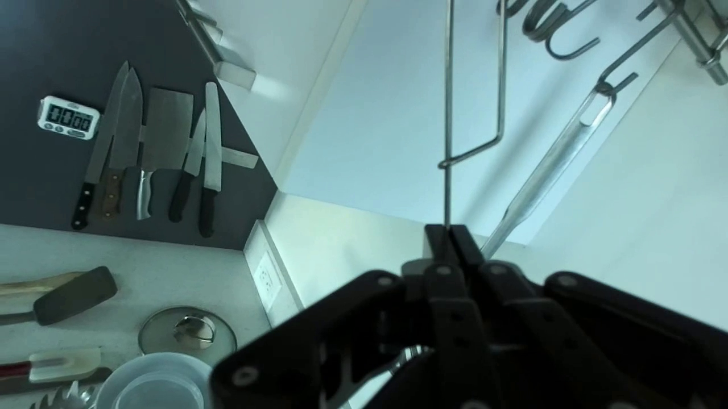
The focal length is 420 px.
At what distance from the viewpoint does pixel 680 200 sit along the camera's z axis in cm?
38.0

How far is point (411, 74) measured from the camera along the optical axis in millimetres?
286

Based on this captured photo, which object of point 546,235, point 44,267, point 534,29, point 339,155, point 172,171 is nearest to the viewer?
point 534,29

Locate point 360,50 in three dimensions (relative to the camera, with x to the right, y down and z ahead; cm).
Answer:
(-0.4, -9.8, 26.3)

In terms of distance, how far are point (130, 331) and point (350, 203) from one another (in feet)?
1.951

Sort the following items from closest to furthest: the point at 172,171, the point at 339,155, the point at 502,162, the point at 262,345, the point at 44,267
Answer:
the point at 262,345 < the point at 339,155 < the point at 502,162 < the point at 44,267 < the point at 172,171

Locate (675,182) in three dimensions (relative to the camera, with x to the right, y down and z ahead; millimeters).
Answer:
(285, -22, 386)

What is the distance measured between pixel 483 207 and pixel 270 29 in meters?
0.258

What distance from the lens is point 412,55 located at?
278 mm

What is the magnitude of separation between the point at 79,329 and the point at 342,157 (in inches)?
24.89

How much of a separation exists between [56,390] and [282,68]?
1.861ft

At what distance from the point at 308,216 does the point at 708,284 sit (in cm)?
68.9

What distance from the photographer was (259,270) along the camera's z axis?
0.992 metres

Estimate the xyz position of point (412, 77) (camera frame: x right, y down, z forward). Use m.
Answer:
(0.031, -0.089, 0.288)

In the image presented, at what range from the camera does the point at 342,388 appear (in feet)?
0.346

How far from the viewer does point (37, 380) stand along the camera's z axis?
1.896 ft

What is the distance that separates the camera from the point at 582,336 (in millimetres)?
91

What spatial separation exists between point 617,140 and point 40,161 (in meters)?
0.916

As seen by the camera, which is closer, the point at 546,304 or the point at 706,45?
the point at 546,304

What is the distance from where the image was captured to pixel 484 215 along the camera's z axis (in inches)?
16.41

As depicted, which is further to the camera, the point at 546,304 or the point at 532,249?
the point at 532,249

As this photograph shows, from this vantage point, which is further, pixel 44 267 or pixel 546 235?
pixel 44 267

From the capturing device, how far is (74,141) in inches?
30.23
